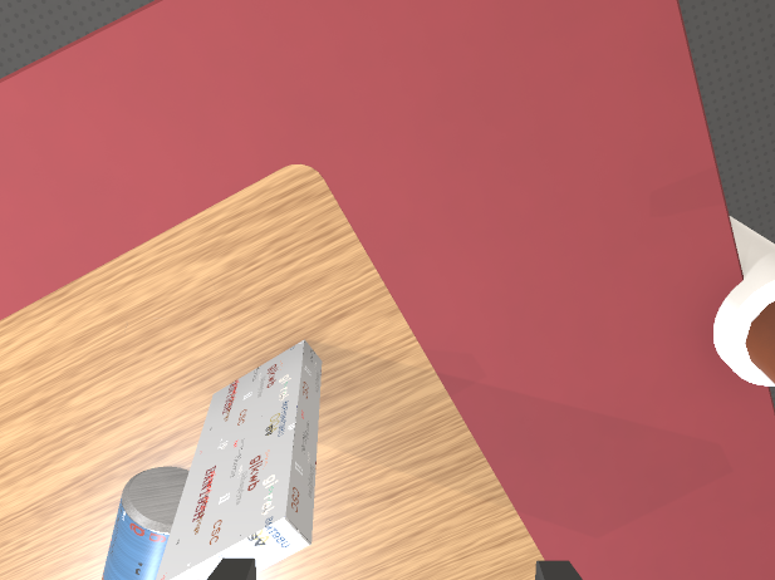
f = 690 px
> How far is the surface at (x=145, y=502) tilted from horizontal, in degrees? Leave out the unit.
90
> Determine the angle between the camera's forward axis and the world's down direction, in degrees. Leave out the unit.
25
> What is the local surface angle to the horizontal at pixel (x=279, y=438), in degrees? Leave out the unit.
90
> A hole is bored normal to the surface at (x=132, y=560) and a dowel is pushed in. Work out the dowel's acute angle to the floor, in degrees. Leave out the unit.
67
